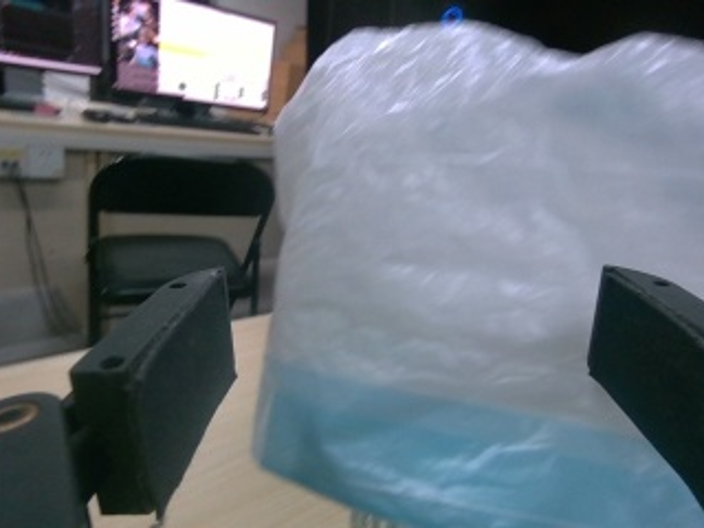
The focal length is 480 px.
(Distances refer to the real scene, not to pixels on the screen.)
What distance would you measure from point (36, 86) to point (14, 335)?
0.850 m

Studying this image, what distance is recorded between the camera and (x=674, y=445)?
0.073 meters

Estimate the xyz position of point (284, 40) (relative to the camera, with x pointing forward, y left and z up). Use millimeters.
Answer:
(2326, 325, 1086)

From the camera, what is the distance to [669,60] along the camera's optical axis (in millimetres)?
160

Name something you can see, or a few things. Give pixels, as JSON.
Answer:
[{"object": "plastic bag", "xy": [515, 273]}]

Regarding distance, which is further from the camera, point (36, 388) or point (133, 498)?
point (36, 388)

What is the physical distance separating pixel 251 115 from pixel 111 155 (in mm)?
873

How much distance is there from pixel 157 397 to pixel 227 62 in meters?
2.056

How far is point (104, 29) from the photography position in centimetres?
162.3

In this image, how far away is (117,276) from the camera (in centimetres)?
125.6

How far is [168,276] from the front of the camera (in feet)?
4.278

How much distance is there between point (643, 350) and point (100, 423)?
0.084 meters

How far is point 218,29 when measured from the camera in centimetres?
182.4

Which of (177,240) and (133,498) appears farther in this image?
(177,240)

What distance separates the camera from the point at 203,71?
6.081ft

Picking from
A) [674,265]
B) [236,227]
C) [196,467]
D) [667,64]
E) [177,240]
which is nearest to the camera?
[674,265]

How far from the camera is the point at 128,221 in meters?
1.605

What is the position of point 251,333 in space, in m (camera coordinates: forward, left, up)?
(0.649, 0.135, -0.094)
